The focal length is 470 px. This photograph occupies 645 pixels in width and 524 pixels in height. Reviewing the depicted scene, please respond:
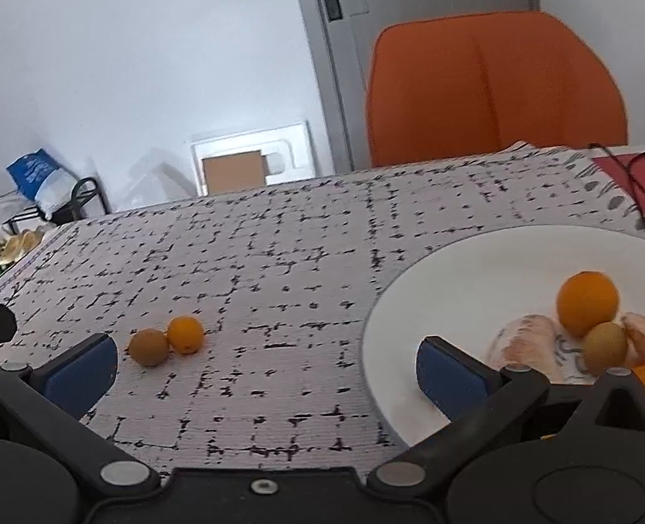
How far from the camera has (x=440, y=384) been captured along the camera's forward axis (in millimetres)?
117

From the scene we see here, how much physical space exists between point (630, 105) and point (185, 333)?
1.280 meters

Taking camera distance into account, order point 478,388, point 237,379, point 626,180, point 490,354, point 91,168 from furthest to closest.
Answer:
1. point 91,168
2. point 626,180
3. point 237,379
4. point 490,354
5. point 478,388

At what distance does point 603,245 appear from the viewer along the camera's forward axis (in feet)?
0.859

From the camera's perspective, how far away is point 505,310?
0.882 ft

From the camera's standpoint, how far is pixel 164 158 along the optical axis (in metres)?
1.801

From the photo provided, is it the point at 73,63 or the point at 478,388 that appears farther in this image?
the point at 73,63

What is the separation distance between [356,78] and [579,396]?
1676 mm

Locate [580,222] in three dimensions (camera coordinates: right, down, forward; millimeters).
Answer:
(219, -29, 352)

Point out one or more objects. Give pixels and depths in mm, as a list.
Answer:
- white plate [439, 288]: 275 mm

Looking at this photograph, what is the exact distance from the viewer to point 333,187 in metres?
0.516

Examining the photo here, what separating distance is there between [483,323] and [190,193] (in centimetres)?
171.4

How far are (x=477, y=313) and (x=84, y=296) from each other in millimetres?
331

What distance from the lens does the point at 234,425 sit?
24.1 cm

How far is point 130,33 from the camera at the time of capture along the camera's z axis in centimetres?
154.5

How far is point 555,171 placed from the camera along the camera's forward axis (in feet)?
1.417

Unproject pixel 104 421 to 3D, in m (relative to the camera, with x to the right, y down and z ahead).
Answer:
(-0.129, 0.100, 0.253)

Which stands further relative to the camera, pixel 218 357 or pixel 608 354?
pixel 218 357
